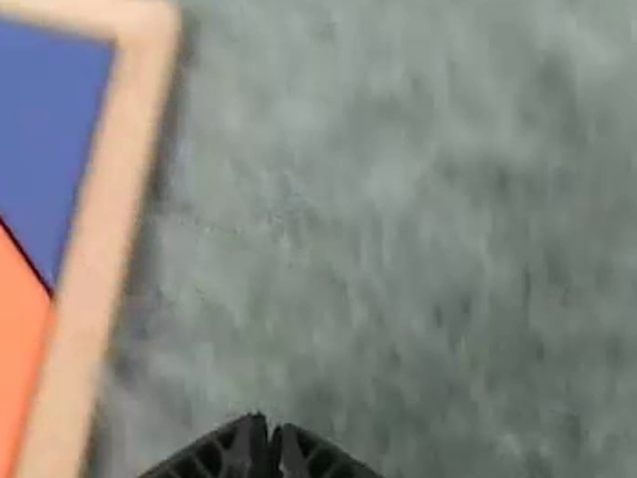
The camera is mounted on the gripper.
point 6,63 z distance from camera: 15.5 centimeters
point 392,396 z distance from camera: 15.4 centimeters
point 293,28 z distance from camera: 17.6 centimeters
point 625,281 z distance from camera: 17.0 centimeters
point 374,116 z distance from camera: 17.2 centimeters
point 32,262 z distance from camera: 14.3 centimeters
